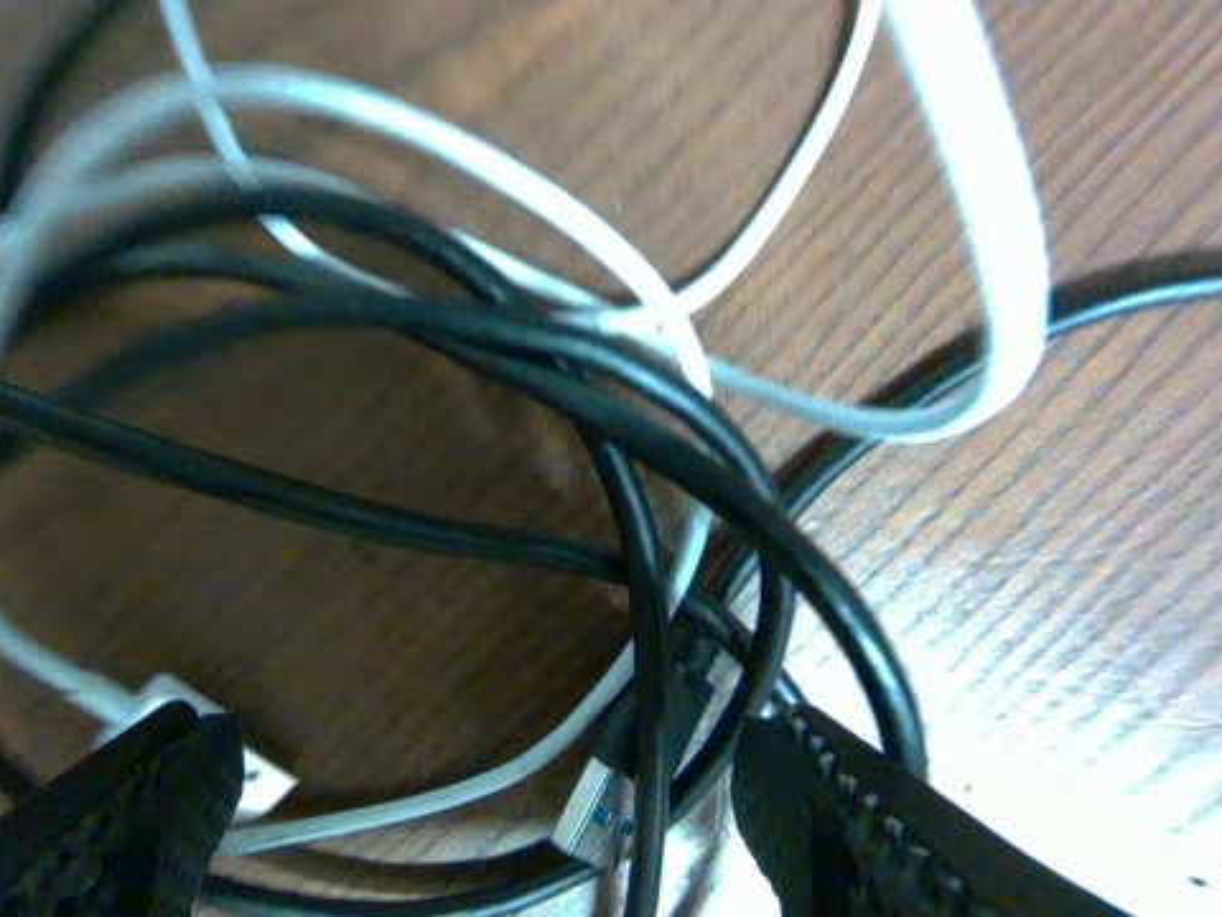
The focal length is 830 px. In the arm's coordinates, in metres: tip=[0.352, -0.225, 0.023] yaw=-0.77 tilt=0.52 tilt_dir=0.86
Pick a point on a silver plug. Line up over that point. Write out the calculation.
Silver plug: pixel (594, 813)
Where the gripper would land: (491, 693)
Gap right in the image ~ 0.015 m
Gap up in the image ~ -0.015 m
Image right, in the arm's axes = (cos(yaw), sin(yaw)) = (cos(-0.77), sin(-0.77)) = (0.718, -0.696)
Image up, in the arm's axes = (-sin(yaw), cos(yaw)) = (0.696, 0.718)
Move = gap right * image right + gap up * image up = 0.015 * (0.718, -0.696) + (-0.015) * (0.696, 0.718) = (0.000, -0.021) m
New position = tip + move = (0.352, -0.225) + (0.000, -0.021) = (0.352, -0.246) m
Length of the move = sqrt(0.000**2 + (-0.021)**2) = 0.021 m
Lined up to begin with (within 0.02 m)? 0.021 >= 0.02, so no
